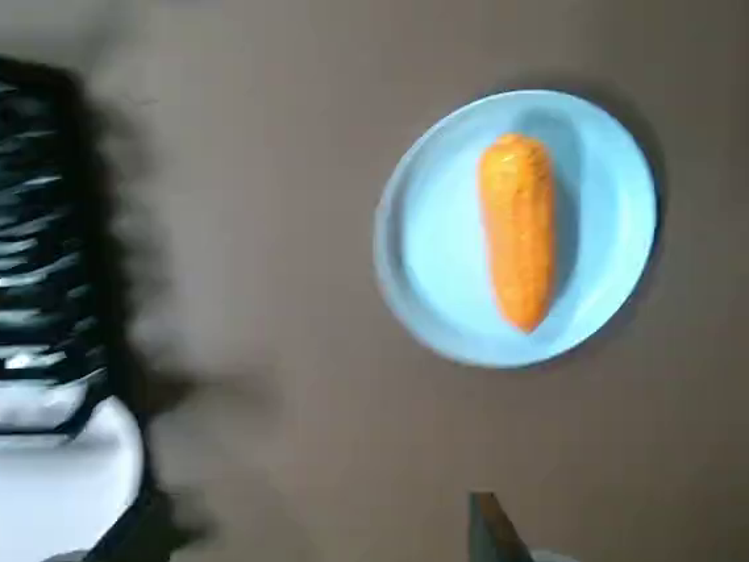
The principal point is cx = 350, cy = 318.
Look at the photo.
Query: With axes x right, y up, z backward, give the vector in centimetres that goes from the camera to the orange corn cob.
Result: (9.7, 8.7, -30.3)
